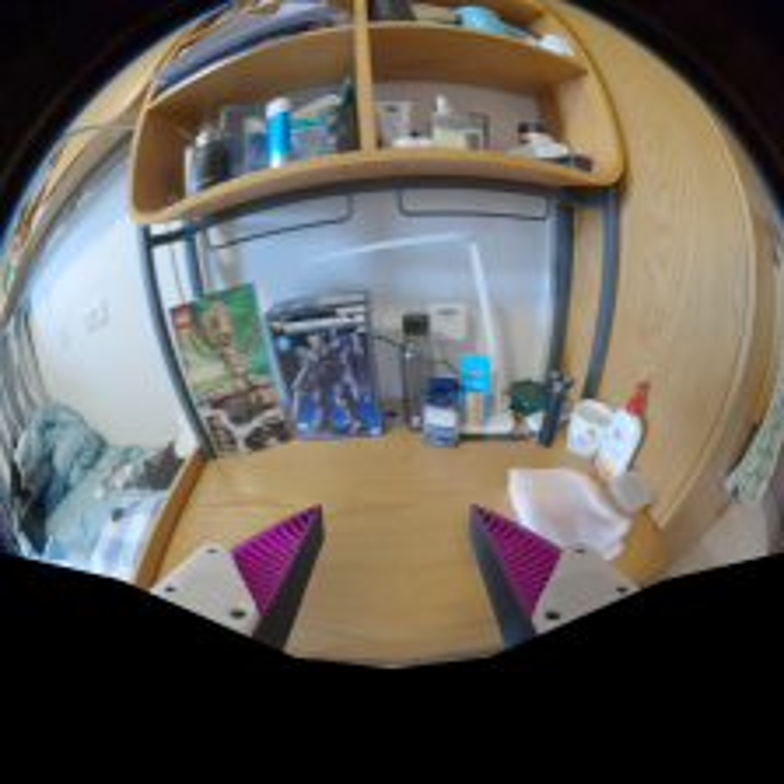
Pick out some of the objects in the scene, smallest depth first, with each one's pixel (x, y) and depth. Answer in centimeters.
- white cloth: [558, 505], 41.8 cm
- white glue bottle: [624, 432], 42.0 cm
- robot model kit box: [222, 341], 54.5 cm
- white mug: [589, 421], 54.9 cm
- robot model kit box: [323, 355], 56.3 cm
- dark transparent water bottle: [418, 355], 59.7 cm
- white desk lamp: [498, 421], 65.0 cm

